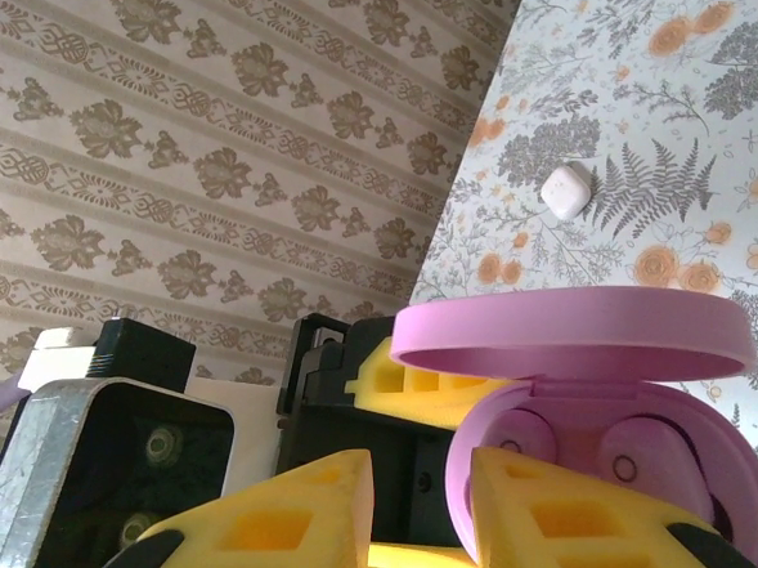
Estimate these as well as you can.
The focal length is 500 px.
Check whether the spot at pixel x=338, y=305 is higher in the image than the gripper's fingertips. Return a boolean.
true
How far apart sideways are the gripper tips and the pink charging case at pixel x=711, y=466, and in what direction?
right: 4.7 centimeters
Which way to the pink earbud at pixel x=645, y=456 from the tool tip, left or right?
right
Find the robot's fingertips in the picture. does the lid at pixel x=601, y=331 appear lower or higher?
higher
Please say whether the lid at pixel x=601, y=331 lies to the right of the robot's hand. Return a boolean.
true
